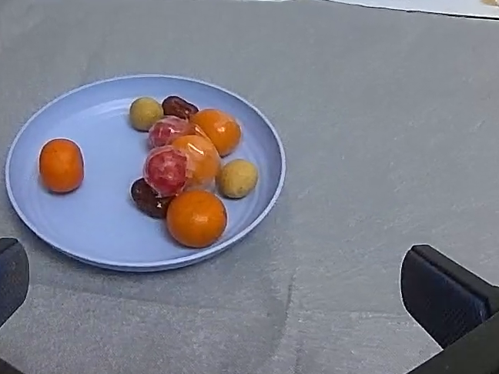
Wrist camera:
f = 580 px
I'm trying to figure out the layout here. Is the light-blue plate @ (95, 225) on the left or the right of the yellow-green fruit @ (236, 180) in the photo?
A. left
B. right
A
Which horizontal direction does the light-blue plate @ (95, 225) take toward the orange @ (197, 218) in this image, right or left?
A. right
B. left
A
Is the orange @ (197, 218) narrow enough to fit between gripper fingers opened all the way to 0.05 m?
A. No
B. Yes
B
